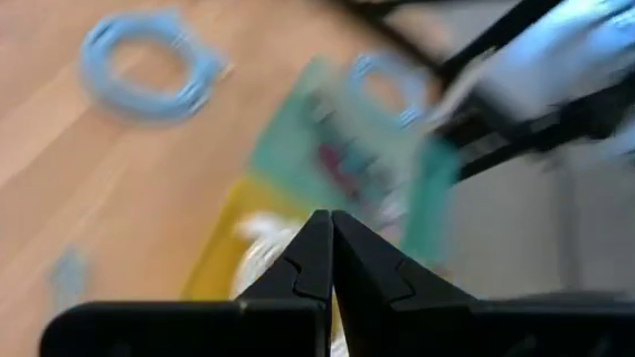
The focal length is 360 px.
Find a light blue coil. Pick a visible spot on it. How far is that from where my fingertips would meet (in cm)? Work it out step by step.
Where the fingertips would meet: at (328, 222), depth ≈ 11.0 cm
Light blue coil: at (159, 27), depth ≈ 46.9 cm
Ahead = object depth - fingertip depth = 46.9 - 11.0 = 35.9 cm
Right of the fingertips ≈ -18.7 cm
Down from the fingertips ≈ -19.0 cm
Total distance = √(ahead² + right² + down²) = √(35.9² + (-18.7)² + (-19.0)²) = 44.7 cm
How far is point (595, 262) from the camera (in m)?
1.994
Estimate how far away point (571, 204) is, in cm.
213.9
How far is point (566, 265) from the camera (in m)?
1.858
